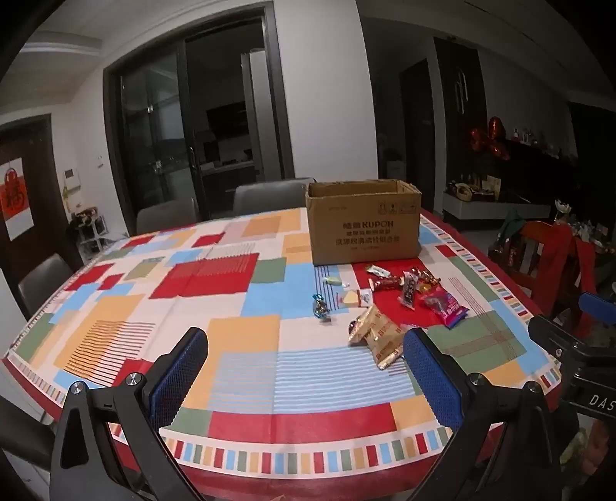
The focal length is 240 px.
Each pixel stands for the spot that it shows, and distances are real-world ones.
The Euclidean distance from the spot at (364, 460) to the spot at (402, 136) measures 13 feet.
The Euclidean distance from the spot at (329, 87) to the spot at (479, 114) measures 7 feet.
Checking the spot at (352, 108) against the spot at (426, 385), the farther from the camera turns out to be the spot at (352, 108).
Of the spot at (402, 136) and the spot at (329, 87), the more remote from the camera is the spot at (402, 136).
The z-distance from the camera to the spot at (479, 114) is 6 feet.
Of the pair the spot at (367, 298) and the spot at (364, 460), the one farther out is the spot at (367, 298).
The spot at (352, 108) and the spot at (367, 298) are 5 feet apart.
